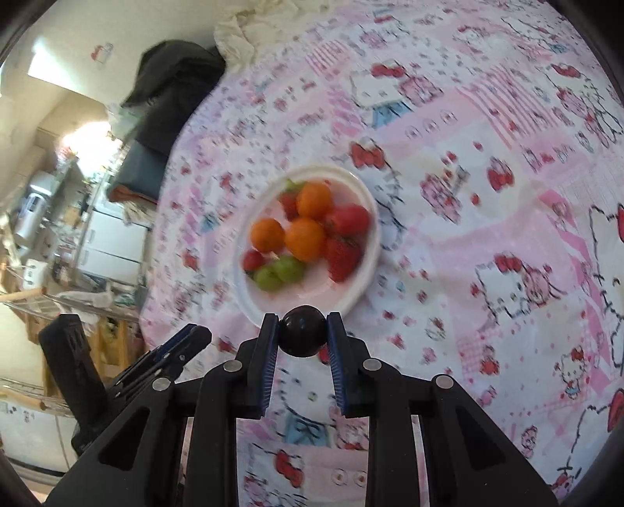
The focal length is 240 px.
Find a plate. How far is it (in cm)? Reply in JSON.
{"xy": [317, 291], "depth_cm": 25.4}
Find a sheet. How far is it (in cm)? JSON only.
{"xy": [477, 118], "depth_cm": 15.5}
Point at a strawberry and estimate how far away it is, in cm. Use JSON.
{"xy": [343, 254], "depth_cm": 21.6}
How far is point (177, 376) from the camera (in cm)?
15.3
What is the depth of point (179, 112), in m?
0.70
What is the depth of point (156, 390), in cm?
6.0
